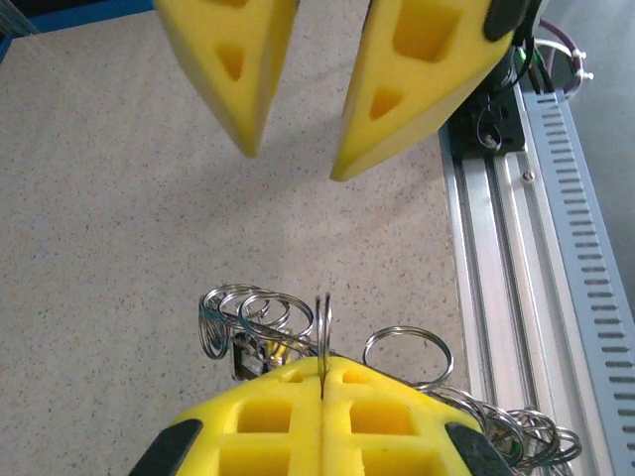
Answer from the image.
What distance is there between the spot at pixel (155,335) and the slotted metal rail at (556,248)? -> 0.388 metres
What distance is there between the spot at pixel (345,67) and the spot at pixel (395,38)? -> 0.441 metres
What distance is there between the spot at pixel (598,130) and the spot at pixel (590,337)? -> 0.206 metres
